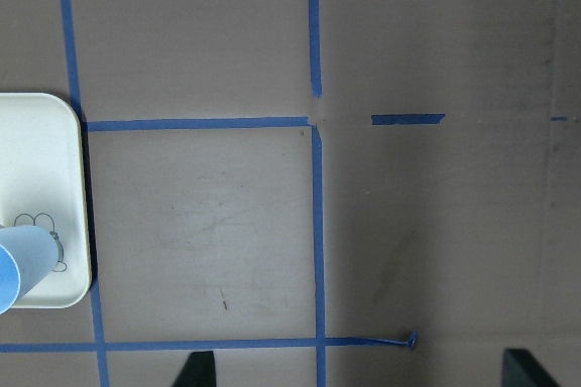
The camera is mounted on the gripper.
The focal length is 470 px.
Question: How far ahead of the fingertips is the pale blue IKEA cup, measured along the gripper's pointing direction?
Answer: 27 centimeters

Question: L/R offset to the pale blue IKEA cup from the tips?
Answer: left 29 centimeters

